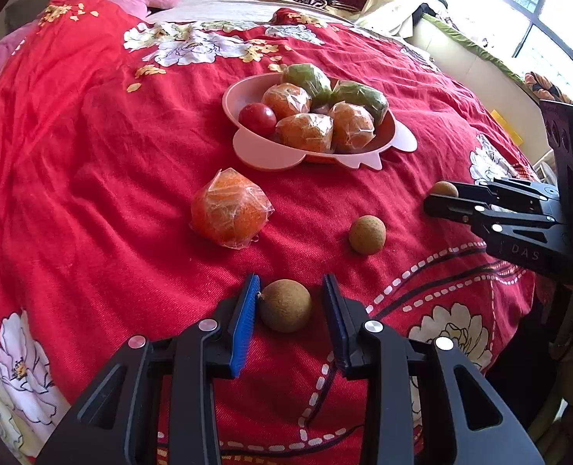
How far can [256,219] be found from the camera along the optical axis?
0.118 meters

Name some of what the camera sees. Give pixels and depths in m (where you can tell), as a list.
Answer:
- brown round fruit (285, 306): 0.103 m
- plastic-wrapped orange (229, 213): 0.107 m
- red floral blanket (95, 151): 0.133 m
- pink plate (266, 155): 0.140 m
- window (541, 23)

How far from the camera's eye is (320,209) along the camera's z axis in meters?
0.146

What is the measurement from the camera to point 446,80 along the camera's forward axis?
35.3 centimetres

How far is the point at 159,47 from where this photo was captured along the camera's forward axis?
0.782 feet

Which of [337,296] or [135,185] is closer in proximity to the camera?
[337,296]

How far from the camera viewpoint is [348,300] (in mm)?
94

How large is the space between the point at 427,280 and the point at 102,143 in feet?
0.842

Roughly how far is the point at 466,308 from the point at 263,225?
147 millimetres

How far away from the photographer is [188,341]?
0.223 feet

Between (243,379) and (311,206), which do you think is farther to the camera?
(311,206)

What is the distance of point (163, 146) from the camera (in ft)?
0.468

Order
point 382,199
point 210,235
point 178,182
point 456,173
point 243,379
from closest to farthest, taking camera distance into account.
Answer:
point 243,379, point 210,235, point 178,182, point 382,199, point 456,173

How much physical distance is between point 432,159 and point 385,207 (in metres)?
0.093

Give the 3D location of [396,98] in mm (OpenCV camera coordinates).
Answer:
(141, -172, 248)

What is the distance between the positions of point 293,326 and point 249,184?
72mm

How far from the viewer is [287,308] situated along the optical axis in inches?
4.06

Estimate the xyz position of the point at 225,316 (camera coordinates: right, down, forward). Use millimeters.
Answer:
(-24, 33, 87)
